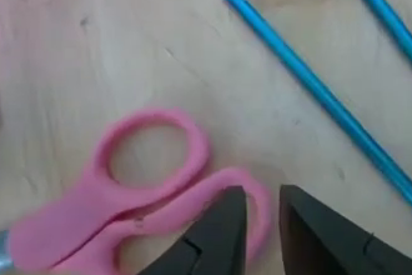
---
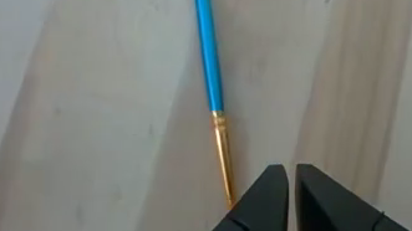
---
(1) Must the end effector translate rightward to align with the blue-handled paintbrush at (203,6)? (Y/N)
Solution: N
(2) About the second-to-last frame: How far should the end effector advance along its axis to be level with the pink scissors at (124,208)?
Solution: ~1.0 centimeters
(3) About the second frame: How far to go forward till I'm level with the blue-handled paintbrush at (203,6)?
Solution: ~4.1 centimeters
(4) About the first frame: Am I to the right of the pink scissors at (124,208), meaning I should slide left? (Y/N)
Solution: Y
